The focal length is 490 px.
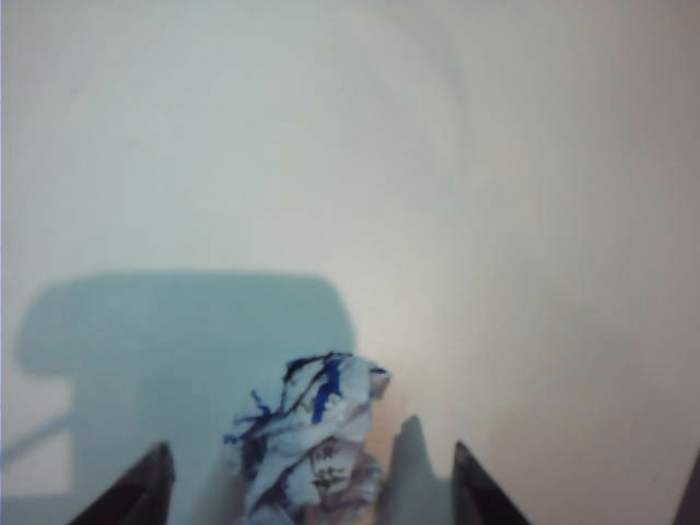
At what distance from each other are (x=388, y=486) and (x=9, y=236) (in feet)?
0.404

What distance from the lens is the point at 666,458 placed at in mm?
144

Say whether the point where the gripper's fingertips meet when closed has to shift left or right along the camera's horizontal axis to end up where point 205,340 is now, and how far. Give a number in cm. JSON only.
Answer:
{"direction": "left", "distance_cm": 3.3}

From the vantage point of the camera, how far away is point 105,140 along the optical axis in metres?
0.142

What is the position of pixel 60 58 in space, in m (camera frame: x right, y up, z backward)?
(-0.087, 0.060, -0.145)

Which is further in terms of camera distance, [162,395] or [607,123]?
[607,123]

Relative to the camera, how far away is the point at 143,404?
0.432 ft

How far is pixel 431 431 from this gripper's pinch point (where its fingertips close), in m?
0.053

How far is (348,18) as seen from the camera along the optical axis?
0.156 m

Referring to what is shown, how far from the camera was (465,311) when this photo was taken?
14.5 cm

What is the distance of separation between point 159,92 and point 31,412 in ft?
0.309

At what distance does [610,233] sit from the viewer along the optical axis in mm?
153

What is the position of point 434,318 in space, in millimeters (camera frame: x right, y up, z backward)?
(22, -16, -144)

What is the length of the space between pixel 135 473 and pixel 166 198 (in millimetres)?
80

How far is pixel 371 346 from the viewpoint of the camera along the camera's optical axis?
0.461 ft

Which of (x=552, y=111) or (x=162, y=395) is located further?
(x=552, y=111)

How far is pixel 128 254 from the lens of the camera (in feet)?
0.452

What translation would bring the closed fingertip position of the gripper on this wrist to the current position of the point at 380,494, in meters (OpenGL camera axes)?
(0.015, -0.024, -0.039)

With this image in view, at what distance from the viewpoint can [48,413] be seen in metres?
0.129

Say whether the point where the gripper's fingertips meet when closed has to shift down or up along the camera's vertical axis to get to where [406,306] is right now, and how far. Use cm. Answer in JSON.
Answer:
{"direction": "up", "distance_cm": 2.5}

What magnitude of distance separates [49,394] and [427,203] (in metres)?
0.115

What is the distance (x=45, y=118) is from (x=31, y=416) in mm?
82

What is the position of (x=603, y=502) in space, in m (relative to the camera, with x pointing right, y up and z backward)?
(0.068, -0.067, -0.140)

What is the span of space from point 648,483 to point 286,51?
16.6cm
